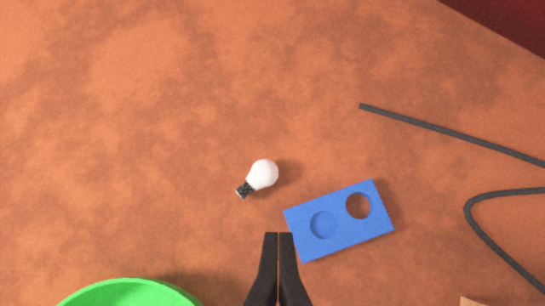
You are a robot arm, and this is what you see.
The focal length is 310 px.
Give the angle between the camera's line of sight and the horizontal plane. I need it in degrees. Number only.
75
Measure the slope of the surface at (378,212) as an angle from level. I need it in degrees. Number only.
0
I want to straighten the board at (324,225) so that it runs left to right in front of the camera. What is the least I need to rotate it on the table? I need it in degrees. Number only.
20
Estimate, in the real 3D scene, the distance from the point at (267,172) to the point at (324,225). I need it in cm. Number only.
6
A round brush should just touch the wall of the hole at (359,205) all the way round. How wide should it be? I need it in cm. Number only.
2
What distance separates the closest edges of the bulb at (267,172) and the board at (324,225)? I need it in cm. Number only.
2
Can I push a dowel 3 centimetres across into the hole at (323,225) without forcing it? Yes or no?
No
